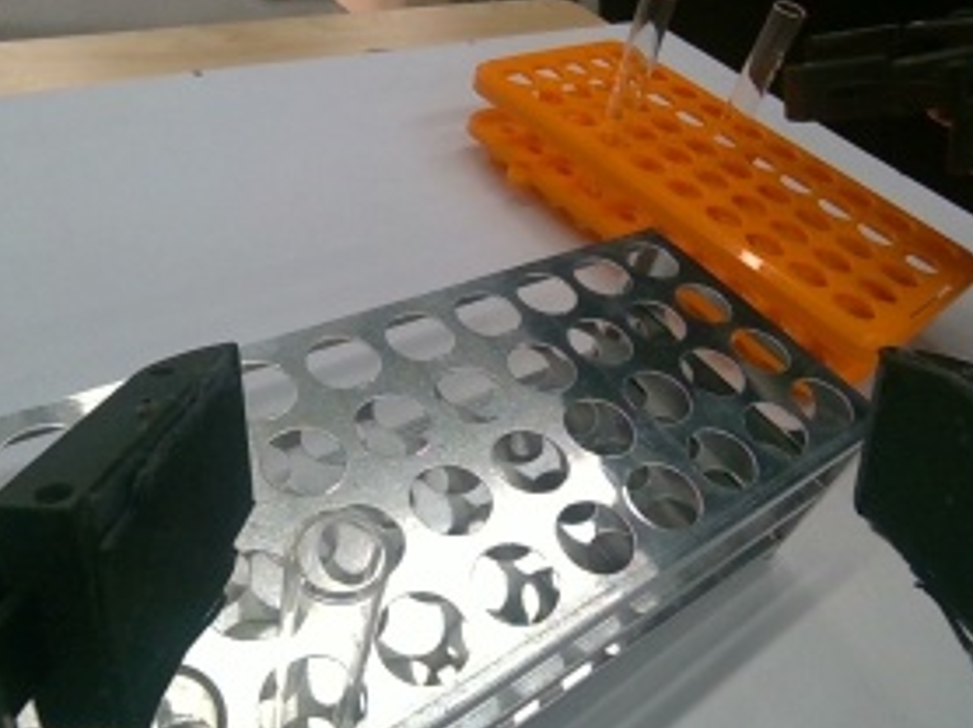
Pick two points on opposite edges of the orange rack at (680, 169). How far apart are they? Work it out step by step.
Real size ≈ 24.1 cm
Opposite edges: (485, 65), (921, 326)
Size in pixels = √((921 - 485)² + (326 - 65)²) = 508 px
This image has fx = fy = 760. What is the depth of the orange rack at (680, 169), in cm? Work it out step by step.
Distance = focal length · real size / size in pixels = 760 · 24.1 / 508 = 36.1 cm
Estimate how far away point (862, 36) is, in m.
0.353
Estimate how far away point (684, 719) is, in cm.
22.0
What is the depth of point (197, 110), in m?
0.399
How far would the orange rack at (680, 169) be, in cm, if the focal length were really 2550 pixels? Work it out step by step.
Distance = focal length · real size / size in pixels = 2550 · 24.1 / 508 = 121.0 cm
